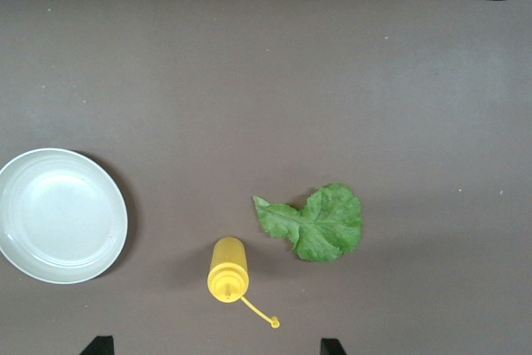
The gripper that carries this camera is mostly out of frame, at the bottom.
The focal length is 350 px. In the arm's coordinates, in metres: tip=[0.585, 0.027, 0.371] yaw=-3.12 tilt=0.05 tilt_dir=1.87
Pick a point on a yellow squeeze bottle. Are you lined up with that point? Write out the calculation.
Yellow squeeze bottle: at (227, 280)
Going straight down, the gripper lands at: (230, 217)
Error right in the picture ~ -0.002 m
Error up in the picture ~ -0.047 m
Picture right, in the arm's axes = (cos(yaw), sin(yaw)) = (cos(-3.12), sin(-3.12)) = (-1.000, -0.022)
Picture up, in the arm's axes = (-sin(yaw), cos(yaw)) = (0.022, -1.000)
Move = error right * picture right + error up * picture up = -0.002 * (-1.000, -0.022) + (-0.047) * (0.022, -1.000) = (0.001, 0.047) m
New position = tip + move = (0.585, 0.027) + (0.001, 0.047) = (0.586, 0.074) m
Length of the move = sqrt(0.001**2 + 0.047**2) = 0.047 m
Lined up (within 0.02 m)? 0.047 >= 0.02, so no
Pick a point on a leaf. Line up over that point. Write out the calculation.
Leaf: at (325, 230)
Going straight down, the gripper lands at: (230, 217)
Error right in the picture ~ 0.142 m
Error up in the picture ~ -0.021 m
Picture right, in the arm's axes = (cos(yaw), sin(yaw)) = (cos(-3.12), sin(-3.12)) = (-1.000, -0.022)
Picture up, in the arm's axes = (-sin(yaw), cos(yaw)) = (0.022, -1.000)
Move = error right * picture right + error up * picture up = 0.142 * (-1.000, -0.022) + (-0.021) * (0.022, -1.000) = (-0.142, 0.018) m
New position = tip + move = (0.585, 0.027) + (-0.142, 0.018) = (0.443, 0.045) m
Length of the move = sqrt((-0.142)**2 + 0.018**2) = 0.143 m
Lined up to begin with (within 0.02 m)? 0.143 >= 0.02, so no
